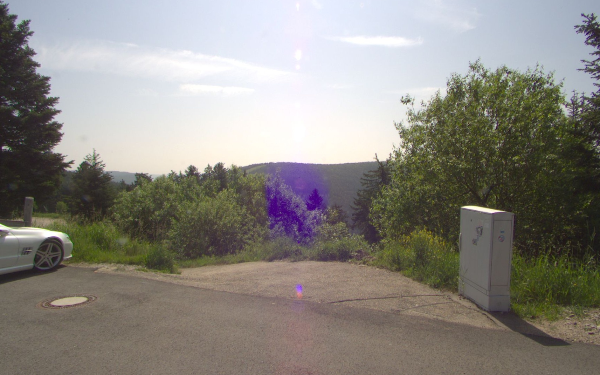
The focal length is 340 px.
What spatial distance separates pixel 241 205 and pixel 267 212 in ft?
5.39

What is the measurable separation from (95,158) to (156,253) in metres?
25.1

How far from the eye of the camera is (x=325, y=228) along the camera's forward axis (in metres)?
22.2

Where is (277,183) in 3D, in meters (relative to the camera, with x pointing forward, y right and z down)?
(18.97, -1.23, -0.20)

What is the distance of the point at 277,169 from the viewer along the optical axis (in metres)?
19.1

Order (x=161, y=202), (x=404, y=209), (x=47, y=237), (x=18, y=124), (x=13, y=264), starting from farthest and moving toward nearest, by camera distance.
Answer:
(x=161, y=202), (x=18, y=124), (x=404, y=209), (x=47, y=237), (x=13, y=264)

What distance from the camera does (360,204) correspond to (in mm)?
57018

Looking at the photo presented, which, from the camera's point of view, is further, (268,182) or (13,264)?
(268,182)

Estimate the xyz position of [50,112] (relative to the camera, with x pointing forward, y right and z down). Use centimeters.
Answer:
(1691, -1236, -356)

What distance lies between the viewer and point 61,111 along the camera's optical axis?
1843 centimetres

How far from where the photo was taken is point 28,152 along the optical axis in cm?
1609

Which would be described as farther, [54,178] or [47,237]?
[54,178]

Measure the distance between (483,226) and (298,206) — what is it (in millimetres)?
15492

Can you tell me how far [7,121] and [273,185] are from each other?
1273 cm

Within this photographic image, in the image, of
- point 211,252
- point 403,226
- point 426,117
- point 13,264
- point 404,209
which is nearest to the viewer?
point 13,264

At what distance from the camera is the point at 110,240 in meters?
9.33

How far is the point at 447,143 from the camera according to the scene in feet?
33.2

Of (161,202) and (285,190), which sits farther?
(161,202)

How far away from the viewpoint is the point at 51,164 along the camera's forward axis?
17.8 m

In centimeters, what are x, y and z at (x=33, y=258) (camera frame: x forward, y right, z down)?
(662, -518, 133)

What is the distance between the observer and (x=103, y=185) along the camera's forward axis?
2804 cm

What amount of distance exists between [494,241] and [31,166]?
1979 centimetres

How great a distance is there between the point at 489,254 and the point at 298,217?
14723 mm
